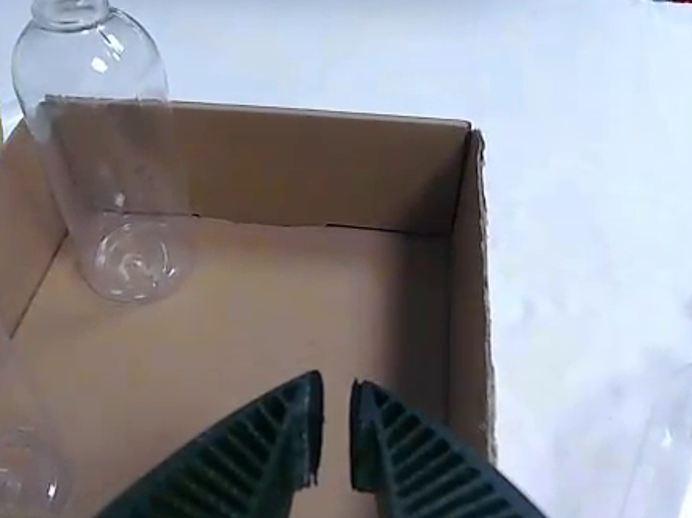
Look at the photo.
how about the spot at pixel <465, 213>, is it farther than 32 centimeters from the camera
no
Depth comparison between the spot at pixel <603, 194> and the spot at pixel <162, 296>: which is farther?
spot at pixel <603, 194>
dist the spot at pixel <162, 296> to the box near <306, 169>? Report lengths in centimetres. Leave out the unit.
7.1
How far from the camera would you say the box near <306, 169> is? Report lengths in centimetres. Leave out the unit.
26.8
Can you measure the spot at pixel <600, 388> to the spot at pixel <465, 213>? Report lengths in centimetres. Leave out the unit.
7.8
